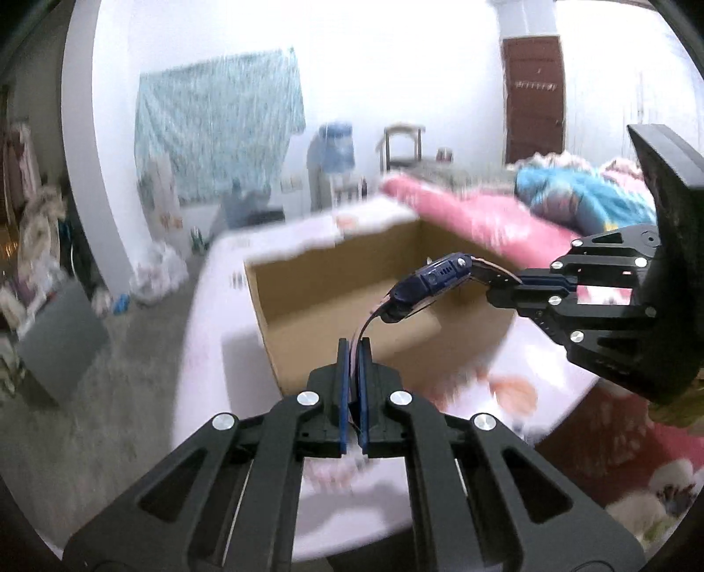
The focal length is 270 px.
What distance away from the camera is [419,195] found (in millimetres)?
765

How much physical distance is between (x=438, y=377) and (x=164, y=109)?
222.6 centimetres

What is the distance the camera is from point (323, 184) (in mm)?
2001

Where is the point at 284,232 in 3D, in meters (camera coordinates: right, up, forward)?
(-0.190, 0.138, 0.720)

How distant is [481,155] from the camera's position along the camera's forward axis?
2533mm

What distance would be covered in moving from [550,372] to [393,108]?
91.73 inches

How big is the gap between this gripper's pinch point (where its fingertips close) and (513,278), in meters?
0.109

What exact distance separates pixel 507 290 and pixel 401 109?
2399 millimetres

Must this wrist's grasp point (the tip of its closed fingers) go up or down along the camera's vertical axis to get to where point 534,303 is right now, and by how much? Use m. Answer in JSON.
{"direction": "up", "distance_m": 0.022}

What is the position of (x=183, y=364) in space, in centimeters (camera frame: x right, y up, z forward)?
(-25.3, -12.2, 33.4)

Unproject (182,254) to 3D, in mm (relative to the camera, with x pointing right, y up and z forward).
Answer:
(-1265, 211, 1719)

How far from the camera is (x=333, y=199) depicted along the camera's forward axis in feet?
6.452

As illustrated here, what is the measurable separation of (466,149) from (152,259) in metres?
2.967

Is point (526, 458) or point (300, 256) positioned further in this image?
point (300, 256)

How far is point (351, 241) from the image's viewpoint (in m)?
0.413

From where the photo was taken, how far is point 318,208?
2.181 m

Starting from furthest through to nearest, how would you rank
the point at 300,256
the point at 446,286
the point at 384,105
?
the point at 384,105
the point at 300,256
the point at 446,286

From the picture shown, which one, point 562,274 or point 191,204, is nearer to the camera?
point 562,274

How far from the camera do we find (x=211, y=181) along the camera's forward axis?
5.679 ft

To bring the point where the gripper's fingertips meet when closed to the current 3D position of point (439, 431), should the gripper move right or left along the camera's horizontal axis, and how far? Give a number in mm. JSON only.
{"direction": "right", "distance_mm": 24}

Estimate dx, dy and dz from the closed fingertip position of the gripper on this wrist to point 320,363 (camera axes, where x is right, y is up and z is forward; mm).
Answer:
(-41, -67, 200)

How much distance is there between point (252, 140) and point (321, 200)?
74.0 cm

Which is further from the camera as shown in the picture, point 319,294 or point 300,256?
point 319,294

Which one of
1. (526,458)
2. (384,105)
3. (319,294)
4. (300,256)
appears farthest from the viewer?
(384,105)

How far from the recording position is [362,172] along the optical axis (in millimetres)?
2169

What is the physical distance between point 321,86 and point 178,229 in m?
1.508

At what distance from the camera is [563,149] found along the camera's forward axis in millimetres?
1899
